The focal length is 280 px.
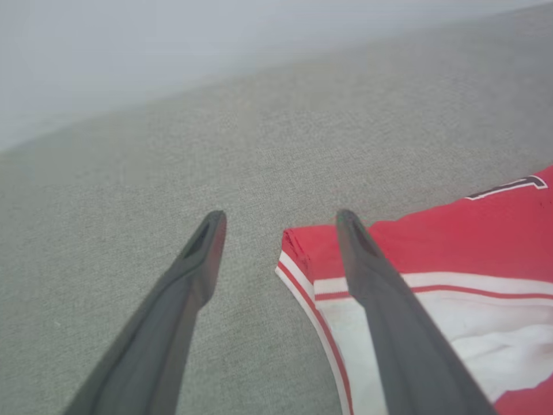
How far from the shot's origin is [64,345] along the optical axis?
20.5cm

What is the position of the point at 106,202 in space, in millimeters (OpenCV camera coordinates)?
(-159, -5, 272)

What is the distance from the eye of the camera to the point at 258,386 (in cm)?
17.7

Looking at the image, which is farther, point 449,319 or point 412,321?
point 449,319

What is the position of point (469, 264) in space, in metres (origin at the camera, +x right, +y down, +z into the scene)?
(0.135, 0.040, 0.189)

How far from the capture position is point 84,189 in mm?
288

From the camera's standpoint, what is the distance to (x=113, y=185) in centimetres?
28.4

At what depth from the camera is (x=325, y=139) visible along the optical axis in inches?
10.91

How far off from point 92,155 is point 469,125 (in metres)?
0.401

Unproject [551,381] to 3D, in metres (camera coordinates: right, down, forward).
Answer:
(0.161, 0.103, 0.150)

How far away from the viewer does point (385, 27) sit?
56.1 centimetres

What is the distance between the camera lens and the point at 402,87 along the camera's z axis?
31.0 cm

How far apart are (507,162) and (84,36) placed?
599 millimetres

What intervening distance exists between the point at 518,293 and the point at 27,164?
1.597 ft

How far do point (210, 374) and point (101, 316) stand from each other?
9.5 centimetres

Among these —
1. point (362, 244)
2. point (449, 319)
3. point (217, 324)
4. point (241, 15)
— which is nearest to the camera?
point (362, 244)

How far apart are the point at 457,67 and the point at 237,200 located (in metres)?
0.311

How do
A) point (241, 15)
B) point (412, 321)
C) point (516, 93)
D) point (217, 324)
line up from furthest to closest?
point (241, 15) → point (516, 93) → point (217, 324) → point (412, 321)

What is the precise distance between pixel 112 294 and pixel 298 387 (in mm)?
152

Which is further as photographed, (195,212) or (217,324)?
(195,212)

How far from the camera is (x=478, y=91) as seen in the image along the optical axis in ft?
0.949

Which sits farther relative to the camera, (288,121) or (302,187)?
(288,121)

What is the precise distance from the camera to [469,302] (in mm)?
175
